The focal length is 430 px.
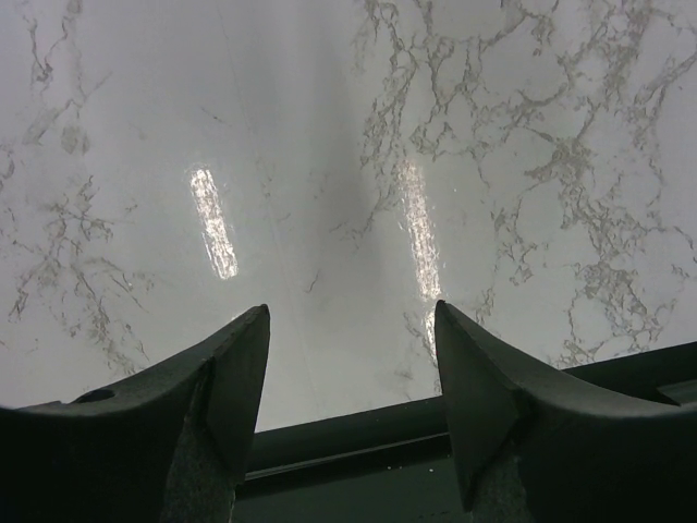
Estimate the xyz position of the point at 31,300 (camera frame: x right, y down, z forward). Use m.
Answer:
(-0.162, 0.019, 0.211)

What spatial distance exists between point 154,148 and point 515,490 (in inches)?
7.73

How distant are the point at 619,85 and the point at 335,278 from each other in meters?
0.17

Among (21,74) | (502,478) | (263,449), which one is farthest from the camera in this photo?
(263,449)

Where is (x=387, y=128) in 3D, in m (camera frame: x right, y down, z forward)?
(0.015, -0.064, 0.201)

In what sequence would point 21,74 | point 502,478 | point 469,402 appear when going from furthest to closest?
point 21,74 → point 469,402 → point 502,478

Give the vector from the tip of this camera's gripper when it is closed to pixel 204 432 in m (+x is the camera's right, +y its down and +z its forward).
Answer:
(-0.029, 0.016, -0.062)

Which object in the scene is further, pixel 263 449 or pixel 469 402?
pixel 263 449

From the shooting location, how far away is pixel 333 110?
0.650ft

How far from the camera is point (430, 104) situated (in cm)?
20.0

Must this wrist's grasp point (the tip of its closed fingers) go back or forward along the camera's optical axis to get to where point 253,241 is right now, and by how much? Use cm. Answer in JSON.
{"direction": "forward", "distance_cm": 6.1}

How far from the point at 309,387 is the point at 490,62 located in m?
0.19

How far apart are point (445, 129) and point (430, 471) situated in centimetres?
19.1

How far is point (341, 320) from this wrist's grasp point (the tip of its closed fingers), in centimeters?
7.6

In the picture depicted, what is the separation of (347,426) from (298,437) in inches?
1.12

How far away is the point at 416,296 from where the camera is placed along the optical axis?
0.732ft

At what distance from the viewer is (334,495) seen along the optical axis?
0.815 feet

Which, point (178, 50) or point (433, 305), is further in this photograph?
point (433, 305)

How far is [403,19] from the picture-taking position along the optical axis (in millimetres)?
190

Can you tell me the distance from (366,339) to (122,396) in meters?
0.16

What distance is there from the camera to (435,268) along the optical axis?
0.22 metres

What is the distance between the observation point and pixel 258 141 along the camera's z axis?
0.654 feet

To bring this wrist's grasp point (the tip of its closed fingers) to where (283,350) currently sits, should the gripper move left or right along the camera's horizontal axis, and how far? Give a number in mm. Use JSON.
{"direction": "left", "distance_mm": 36}

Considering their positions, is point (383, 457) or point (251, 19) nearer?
point (251, 19)

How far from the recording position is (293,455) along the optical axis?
0.805 feet

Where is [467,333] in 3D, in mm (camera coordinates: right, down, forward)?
(31, 19, 116)

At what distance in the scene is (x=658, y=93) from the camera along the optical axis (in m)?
0.20
